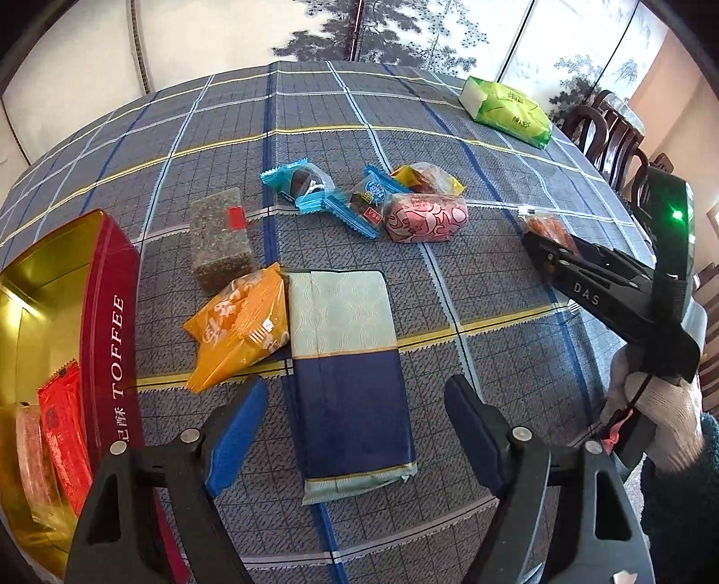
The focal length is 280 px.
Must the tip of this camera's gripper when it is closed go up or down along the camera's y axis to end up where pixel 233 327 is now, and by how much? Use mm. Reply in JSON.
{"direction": "up", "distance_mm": 25}

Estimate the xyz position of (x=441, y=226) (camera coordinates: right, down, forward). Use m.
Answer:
(0.054, -0.051, 0.168)

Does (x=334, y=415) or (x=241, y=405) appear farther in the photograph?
(x=334, y=415)

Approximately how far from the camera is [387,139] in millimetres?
240

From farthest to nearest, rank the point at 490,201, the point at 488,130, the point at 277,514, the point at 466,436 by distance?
the point at 488,130, the point at 490,201, the point at 277,514, the point at 466,436

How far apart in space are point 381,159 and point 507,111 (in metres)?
0.24

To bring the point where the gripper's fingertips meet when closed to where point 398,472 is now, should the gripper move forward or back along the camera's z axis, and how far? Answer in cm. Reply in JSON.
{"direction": "back", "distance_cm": 1.8}

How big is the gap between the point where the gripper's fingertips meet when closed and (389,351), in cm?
2.2

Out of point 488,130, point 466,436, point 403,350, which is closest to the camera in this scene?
point 466,436

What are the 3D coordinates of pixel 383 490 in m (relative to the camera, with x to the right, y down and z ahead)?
(0.014, 0.096, 0.121)

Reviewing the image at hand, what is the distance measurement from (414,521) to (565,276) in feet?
0.57

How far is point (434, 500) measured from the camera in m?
0.12

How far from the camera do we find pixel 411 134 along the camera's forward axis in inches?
9.85

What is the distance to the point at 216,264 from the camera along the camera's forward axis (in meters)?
0.14

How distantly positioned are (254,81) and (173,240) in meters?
0.31

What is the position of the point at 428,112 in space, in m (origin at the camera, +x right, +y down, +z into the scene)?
(0.093, -0.253, 0.290)

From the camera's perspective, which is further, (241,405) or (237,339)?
(237,339)

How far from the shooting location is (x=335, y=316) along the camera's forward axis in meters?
0.14

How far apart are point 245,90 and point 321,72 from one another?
0.13 m

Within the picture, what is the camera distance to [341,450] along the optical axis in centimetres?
11.4

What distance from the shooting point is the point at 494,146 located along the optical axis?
28.0 cm

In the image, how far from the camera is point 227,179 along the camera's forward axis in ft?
0.63

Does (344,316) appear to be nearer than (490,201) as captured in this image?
Yes

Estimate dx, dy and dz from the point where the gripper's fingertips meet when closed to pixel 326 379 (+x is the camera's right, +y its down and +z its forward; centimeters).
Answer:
(-1.4, 0.0, -0.3)

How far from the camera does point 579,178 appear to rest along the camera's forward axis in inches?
12.26

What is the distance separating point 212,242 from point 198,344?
58mm

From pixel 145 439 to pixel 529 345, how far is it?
0.25m
